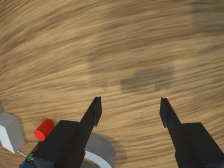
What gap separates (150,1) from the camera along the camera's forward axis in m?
0.170

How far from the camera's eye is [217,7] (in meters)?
0.152

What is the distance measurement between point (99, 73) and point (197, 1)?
19.0 cm

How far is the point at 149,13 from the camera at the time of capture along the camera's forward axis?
0.176 m

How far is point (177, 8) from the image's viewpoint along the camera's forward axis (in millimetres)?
167

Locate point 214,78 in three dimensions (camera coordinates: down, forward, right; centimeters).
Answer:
(-0.8, 18.9, 16.8)

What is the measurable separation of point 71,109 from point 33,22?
0.168 metres

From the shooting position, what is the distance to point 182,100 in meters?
0.209

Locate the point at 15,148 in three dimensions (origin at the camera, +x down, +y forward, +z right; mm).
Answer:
(155, 261, -236)

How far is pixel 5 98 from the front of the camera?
266 mm

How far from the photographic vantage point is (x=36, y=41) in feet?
0.700

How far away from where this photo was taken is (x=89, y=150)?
0.691ft

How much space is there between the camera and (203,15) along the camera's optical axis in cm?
16.2

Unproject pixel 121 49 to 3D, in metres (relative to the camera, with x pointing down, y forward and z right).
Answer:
(-0.050, 0.198, 0.014)
